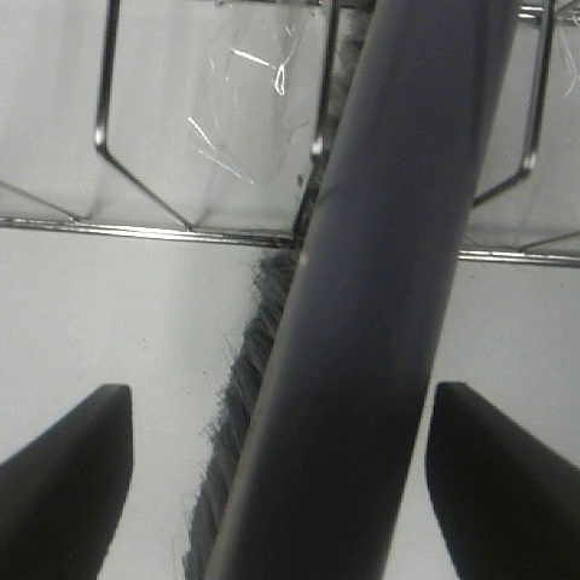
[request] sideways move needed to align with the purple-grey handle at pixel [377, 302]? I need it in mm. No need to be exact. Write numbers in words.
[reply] right: seventeen millimetres
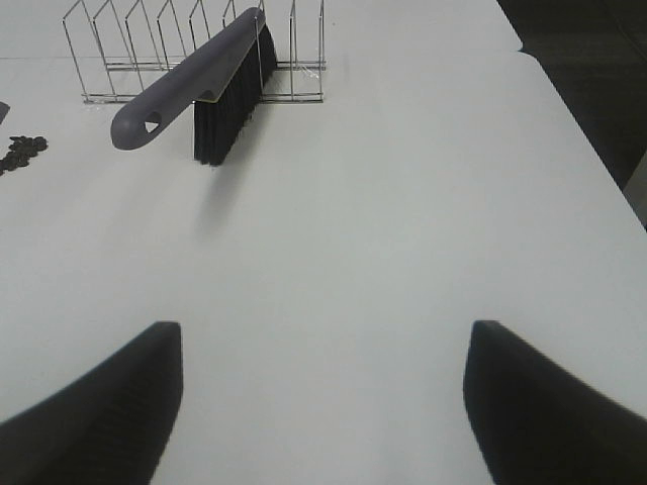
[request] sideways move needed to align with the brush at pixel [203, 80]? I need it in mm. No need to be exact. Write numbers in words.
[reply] left: one hundred two millimetres
